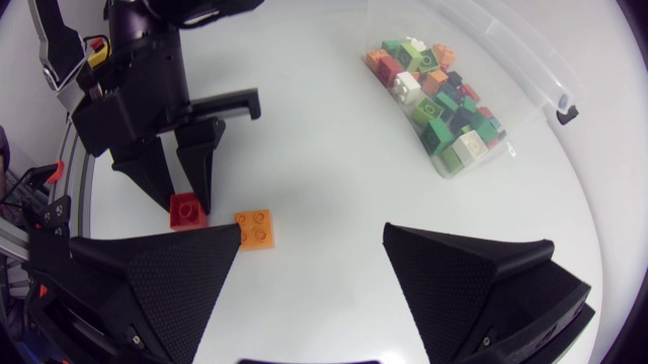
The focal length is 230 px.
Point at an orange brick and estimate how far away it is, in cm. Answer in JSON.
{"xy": [254, 229], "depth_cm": 18.5}
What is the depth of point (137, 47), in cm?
10.1
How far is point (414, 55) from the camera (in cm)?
21.3
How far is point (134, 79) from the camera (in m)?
0.10
